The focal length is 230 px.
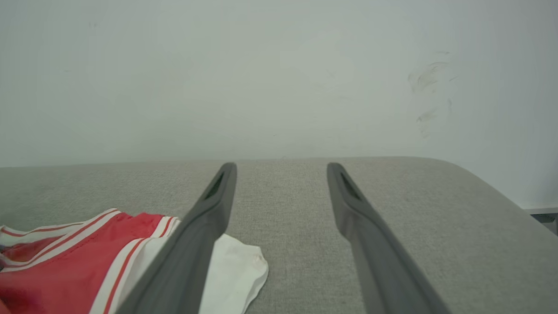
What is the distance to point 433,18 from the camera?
1.481ft

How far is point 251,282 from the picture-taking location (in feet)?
0.619

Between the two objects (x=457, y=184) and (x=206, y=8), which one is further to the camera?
(x=206, y=8)

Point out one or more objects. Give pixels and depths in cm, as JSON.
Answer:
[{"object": "white sleeve", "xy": [234, 270], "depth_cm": 19.8}, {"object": "pale wall", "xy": [280, 75], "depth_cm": 51.2}]

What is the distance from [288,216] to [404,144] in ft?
1.498

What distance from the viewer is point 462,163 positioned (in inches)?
23.74

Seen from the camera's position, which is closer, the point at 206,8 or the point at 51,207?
the point at 51,207

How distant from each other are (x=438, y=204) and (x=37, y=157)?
975 millimetres

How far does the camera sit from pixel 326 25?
46.5 cm

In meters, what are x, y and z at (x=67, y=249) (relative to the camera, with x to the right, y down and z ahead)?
(-0.214, 0.094, 0.218)

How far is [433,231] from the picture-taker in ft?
0.815

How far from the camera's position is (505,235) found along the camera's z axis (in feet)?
0.792

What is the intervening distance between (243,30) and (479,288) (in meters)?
0.539

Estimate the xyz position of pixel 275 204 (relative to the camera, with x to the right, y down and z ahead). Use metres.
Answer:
(-0.004, 0.060, 0.286)

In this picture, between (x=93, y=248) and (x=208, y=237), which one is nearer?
(x=208, y=237)

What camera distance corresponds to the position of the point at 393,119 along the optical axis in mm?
552

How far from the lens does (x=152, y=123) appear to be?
1.870 feet

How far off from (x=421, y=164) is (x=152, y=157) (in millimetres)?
637
